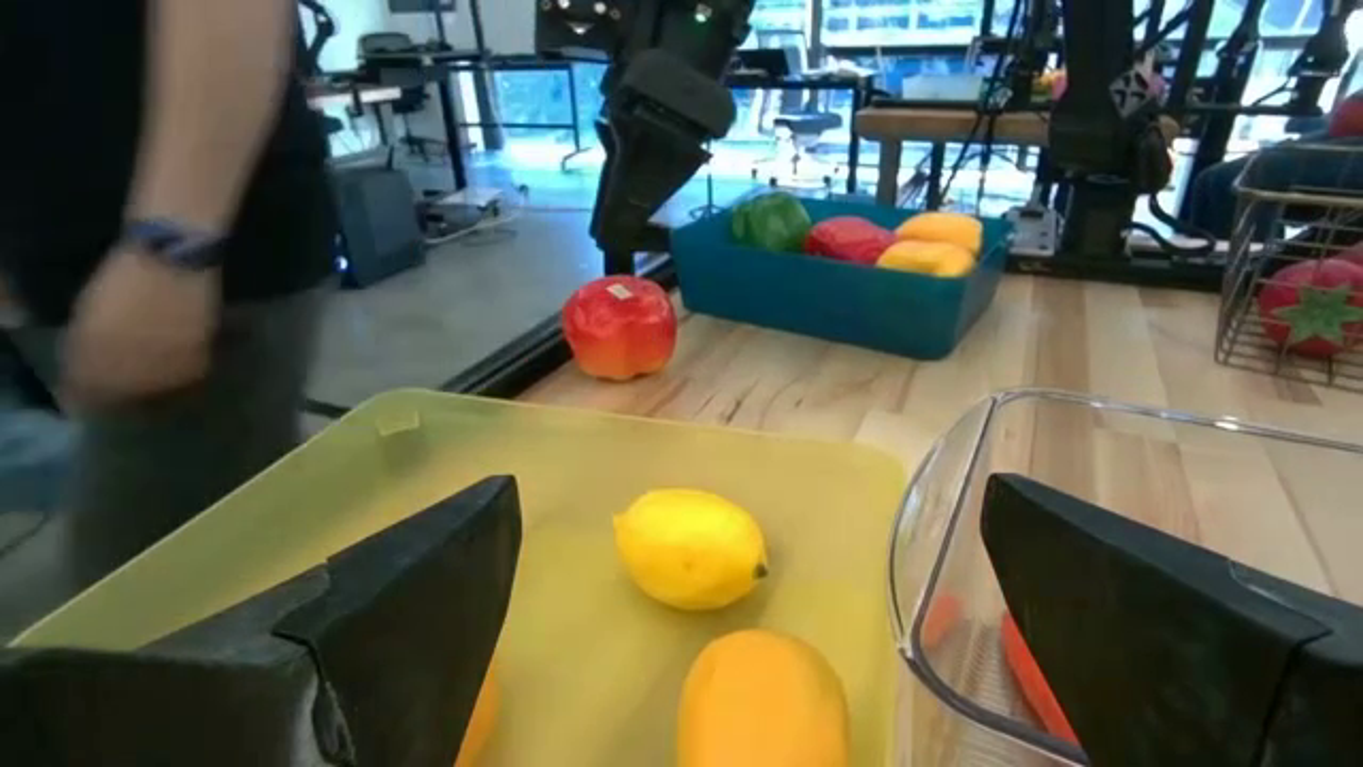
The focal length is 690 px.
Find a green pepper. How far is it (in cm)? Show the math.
Pixel: (774, 222)
Endpoints: (731, 221), (810, 221)
Apparent size = 810 - 731 = 79 px
Real size: about 7.0 cm
Distance from the camera = focal length * real size / apparent size = 690 * 7.0 / 79 = 61.1 cm
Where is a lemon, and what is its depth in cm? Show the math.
Pixel: (688, 535)
Endpoints: (618, 548), (763, 548)
Apparent size = 763 - 618 = 145 px
Real size: about 6.0 cm
Distance from the camera = focal length * real size / apparent size = 690 * 6.0 / 145 = 28.6 cm
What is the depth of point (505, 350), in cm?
265.1
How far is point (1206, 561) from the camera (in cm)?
7.4
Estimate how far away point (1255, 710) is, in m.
0.061
